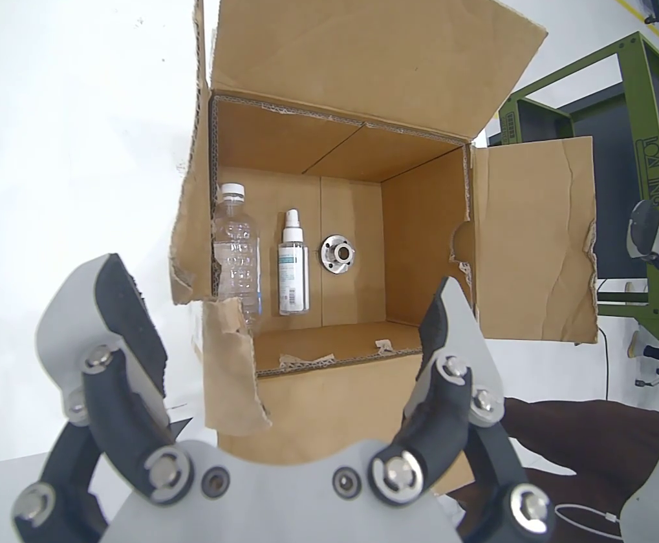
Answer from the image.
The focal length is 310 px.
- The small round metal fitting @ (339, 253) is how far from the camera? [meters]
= 0.465
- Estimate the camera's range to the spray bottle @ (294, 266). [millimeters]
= 400
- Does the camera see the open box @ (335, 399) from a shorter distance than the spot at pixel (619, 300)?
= yes
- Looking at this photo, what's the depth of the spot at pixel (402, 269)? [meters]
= 0.483
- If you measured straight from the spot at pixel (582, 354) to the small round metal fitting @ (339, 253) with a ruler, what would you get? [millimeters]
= 2331
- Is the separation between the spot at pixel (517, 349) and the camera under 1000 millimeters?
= no
